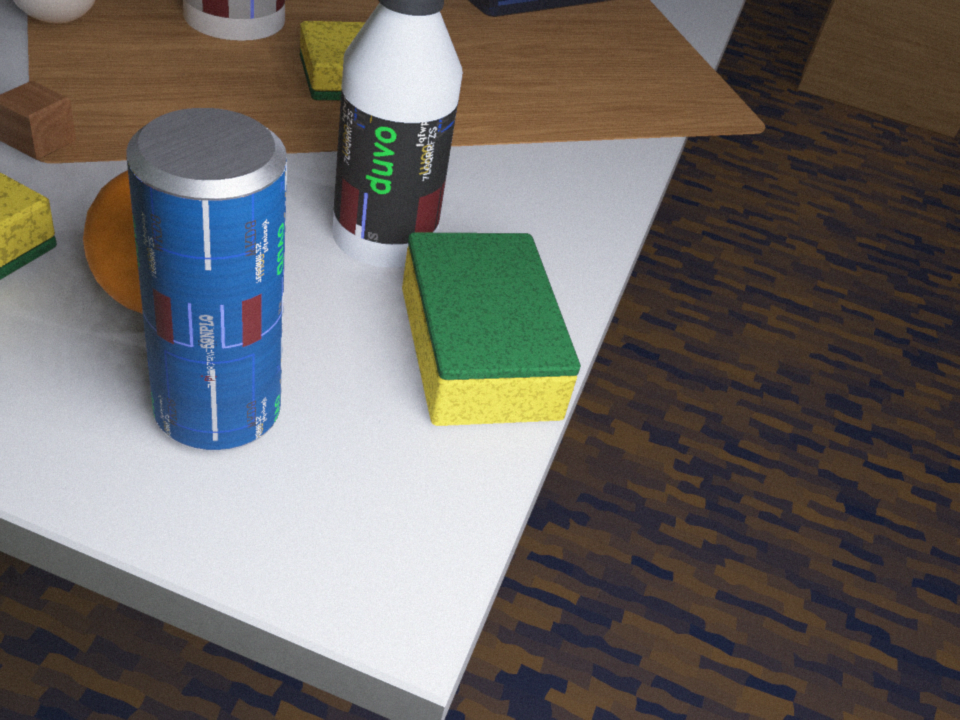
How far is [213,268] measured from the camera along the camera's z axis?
342 millimetres

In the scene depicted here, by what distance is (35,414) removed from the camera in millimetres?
412

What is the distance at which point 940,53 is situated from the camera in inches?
82.69

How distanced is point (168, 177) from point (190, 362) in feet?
0.260

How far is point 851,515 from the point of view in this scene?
1348 mm

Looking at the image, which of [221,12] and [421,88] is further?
[221,12]

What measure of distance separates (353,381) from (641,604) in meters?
0.830

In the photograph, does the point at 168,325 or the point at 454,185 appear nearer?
the point at 168,325

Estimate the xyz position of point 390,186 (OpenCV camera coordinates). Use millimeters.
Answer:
(-43, -84, 482)

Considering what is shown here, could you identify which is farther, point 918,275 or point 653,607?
point 918,275

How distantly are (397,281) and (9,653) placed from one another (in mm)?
764

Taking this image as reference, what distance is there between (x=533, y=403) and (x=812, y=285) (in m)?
1.398

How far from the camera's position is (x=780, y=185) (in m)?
1.943

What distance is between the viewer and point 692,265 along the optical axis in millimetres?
1706

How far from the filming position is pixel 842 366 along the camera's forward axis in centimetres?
157.3

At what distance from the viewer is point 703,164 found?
6.414 ft

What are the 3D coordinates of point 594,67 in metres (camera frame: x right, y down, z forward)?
(0.082, -0.210, 0.713)
